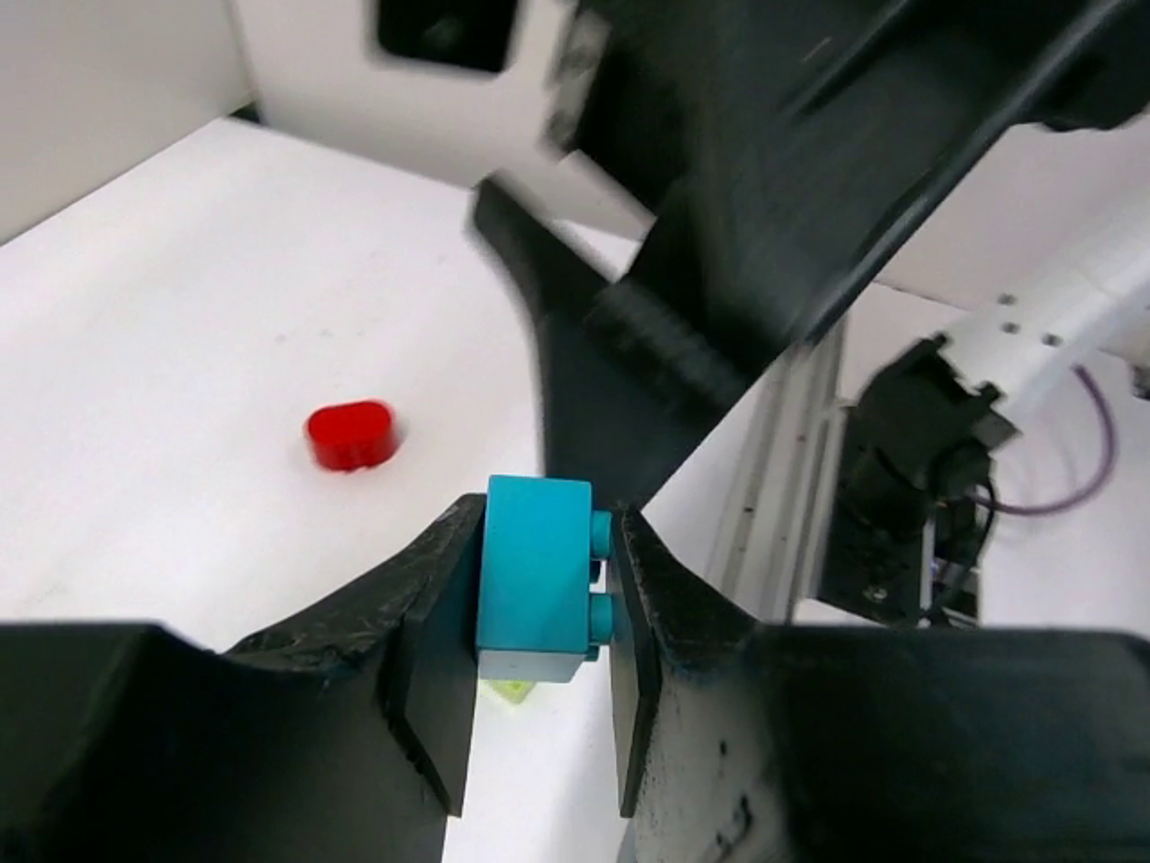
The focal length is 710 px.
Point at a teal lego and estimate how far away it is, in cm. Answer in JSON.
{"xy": [529, 525], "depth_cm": 12.1}
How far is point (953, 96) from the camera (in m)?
0.104
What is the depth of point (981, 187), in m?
0.625
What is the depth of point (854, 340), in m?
0.670
